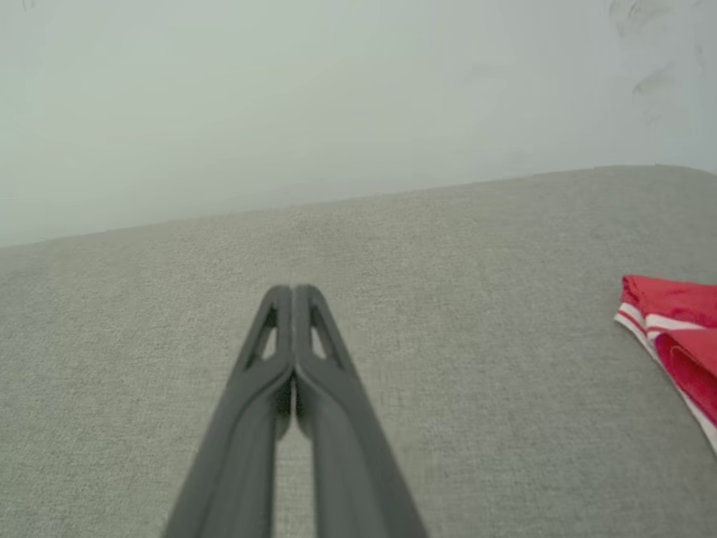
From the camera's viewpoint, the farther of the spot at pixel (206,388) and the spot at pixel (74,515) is the spot at pixel (206,388).
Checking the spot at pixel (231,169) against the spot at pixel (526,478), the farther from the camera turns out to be the spot at pixel (231,169).
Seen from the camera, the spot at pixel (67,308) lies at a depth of 14.9 inches.
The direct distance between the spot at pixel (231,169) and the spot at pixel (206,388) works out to 17.8 inches.
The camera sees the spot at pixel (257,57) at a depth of 23.0 inches.
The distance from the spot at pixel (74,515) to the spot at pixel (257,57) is 21.4 inches.
